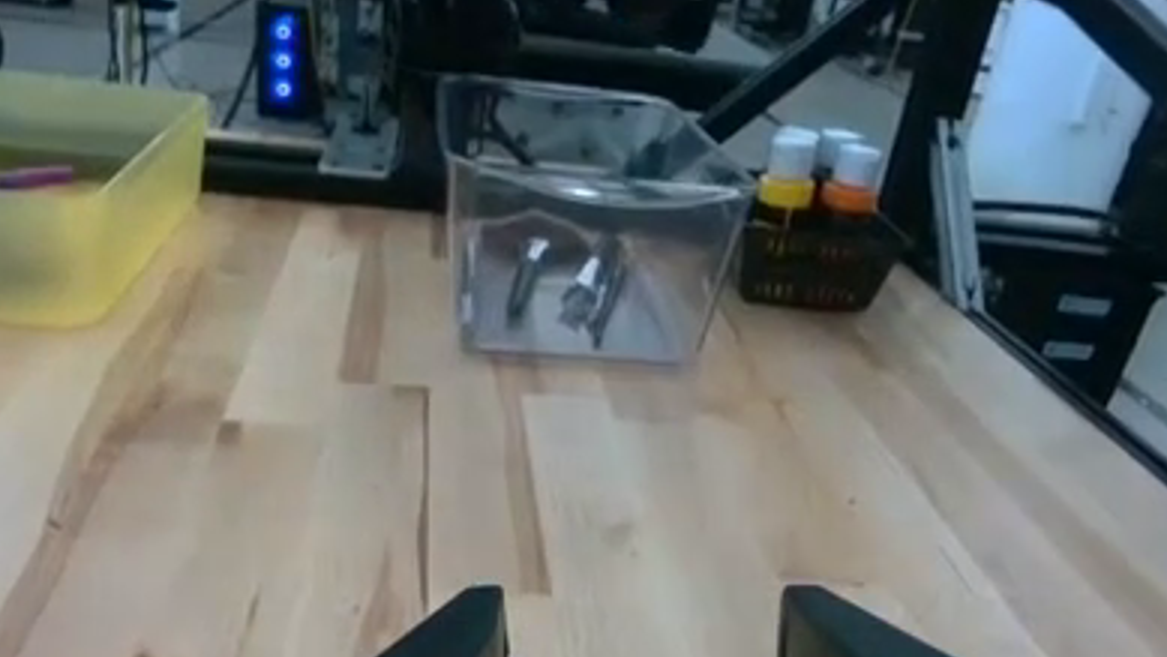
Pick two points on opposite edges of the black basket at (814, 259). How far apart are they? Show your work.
Actual span ≈ 6.0 cm
Edge pixels: (818, 310), (829, 215)
Apparent span = √((829 - 818)² + (310 - 215)²) = 96 px
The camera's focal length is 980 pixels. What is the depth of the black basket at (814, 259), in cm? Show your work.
Distance = focal length · actual span / apparent span = 980 · 6.0 / 96 = 61.2 cm
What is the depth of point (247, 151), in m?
0.708
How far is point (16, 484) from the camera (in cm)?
35.5
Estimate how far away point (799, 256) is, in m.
0.607
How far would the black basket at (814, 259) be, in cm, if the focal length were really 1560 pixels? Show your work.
Distance = focal length · actual span / apparent span = 1560 · 6.0 / 96 = 97.5 cm
